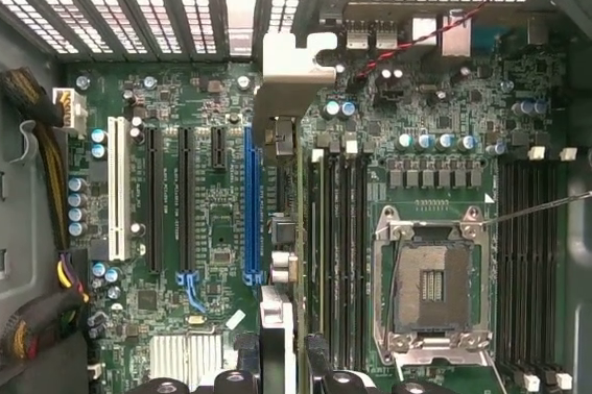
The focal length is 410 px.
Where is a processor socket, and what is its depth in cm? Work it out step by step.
Position in the image: (432, 285)
Opposite edges: (431, 221), (431, 361)
Span in the image = 361 − 221 = 140 px
Physical span ≈ 8.8 cm
Depth = focal length × physical span / span in the image = 410 × 8.8 / 140 = 25.8 cm
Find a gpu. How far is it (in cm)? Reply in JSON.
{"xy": [278, 331], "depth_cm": 13.7}
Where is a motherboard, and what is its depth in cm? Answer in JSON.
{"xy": [207, 228], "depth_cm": 26.0}
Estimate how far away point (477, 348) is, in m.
0.262
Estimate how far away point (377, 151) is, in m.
0.263
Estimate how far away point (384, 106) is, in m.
0.263
